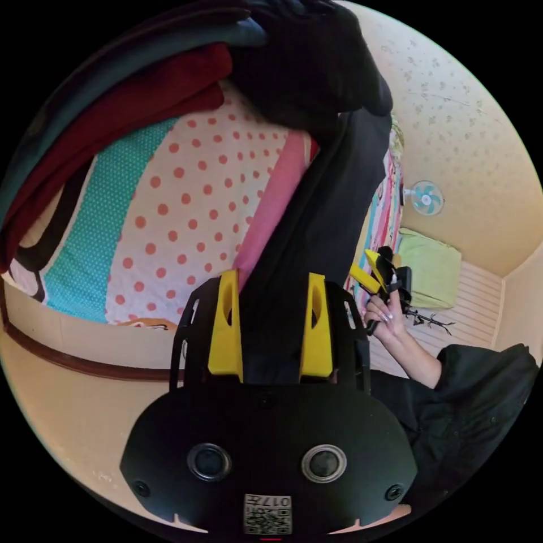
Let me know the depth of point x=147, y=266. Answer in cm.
9.6
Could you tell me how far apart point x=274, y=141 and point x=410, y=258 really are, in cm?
259.0
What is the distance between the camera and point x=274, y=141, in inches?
5.6
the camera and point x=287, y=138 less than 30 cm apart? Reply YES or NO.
YES
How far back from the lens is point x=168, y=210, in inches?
3.7
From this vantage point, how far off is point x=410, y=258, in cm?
180.7
